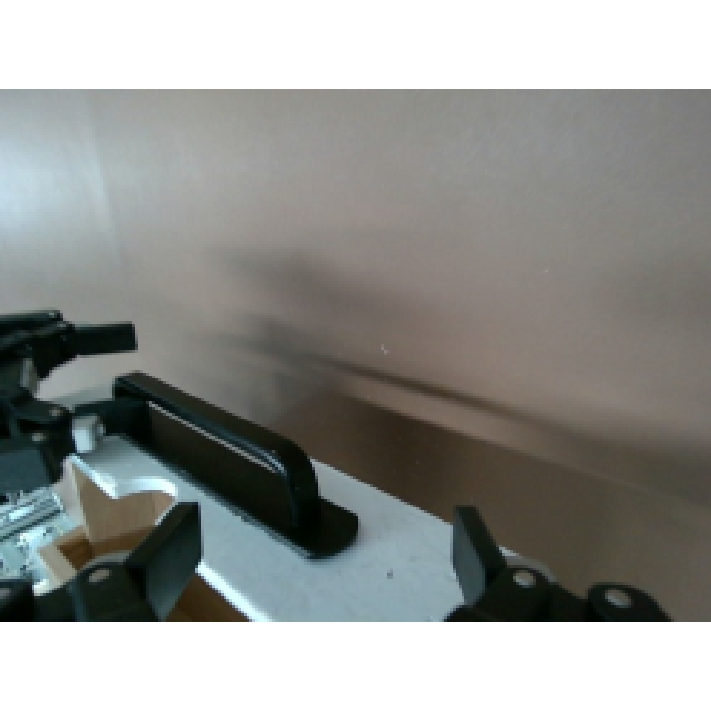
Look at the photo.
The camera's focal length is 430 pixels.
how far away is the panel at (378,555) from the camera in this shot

around 183 millimeters

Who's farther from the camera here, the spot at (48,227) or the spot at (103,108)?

the spot at (48,227)

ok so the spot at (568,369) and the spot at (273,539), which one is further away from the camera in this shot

the spot at (568,369)

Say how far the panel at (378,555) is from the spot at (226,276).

around 309 millimeters

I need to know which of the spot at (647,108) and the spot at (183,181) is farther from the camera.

the spot at (183,181)

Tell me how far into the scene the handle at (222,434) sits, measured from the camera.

around 216 millimeters

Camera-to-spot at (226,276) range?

around 408 millimeters

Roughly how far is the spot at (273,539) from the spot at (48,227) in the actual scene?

around 698 millimeters

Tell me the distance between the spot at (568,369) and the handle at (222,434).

around 189 millimeters

